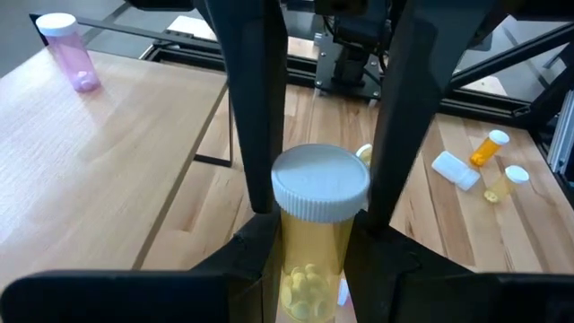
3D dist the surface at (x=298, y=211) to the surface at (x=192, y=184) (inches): 13.6
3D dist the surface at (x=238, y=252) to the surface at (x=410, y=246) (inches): 1.6
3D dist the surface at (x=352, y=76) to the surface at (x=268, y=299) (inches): 20.5
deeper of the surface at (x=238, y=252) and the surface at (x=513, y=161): surface at (x=513, y=161)
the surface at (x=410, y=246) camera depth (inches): 2.7
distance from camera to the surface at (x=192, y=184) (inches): 15.5
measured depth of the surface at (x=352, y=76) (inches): 21.1
